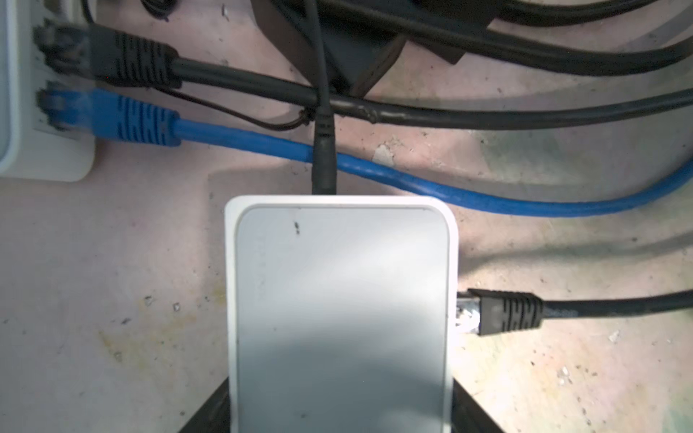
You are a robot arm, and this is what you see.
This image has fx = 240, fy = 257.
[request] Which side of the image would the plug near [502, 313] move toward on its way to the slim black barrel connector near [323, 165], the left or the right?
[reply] left
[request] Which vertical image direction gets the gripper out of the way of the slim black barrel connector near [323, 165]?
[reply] down
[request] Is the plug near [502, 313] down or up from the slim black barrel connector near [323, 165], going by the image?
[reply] down
